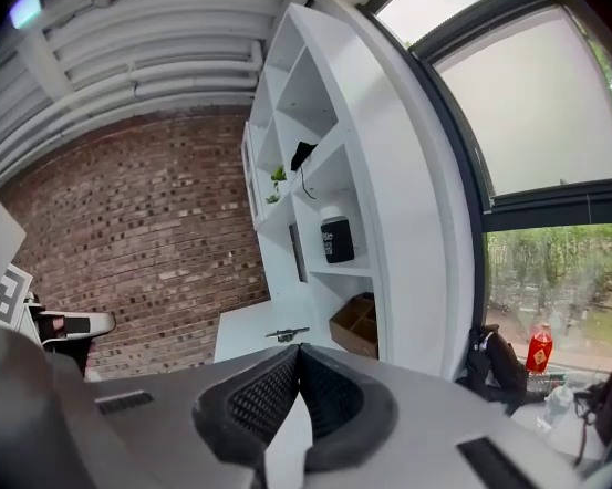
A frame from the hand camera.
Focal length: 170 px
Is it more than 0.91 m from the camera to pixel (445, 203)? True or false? False.
